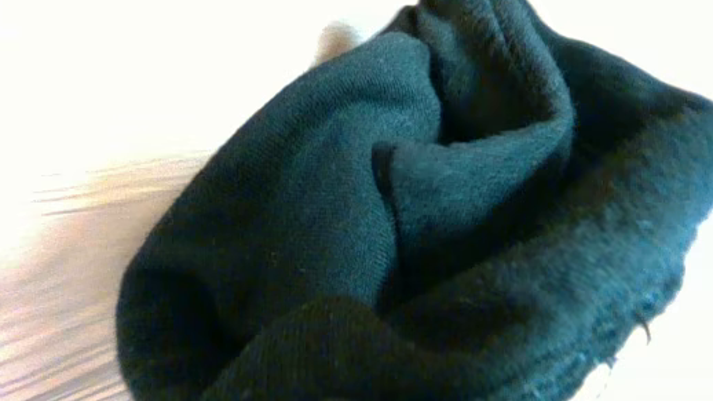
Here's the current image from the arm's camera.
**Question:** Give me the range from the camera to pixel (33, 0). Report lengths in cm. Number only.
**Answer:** 21.9

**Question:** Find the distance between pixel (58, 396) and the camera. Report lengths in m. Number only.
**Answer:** 0.228

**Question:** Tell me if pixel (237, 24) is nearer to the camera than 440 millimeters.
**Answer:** Yes

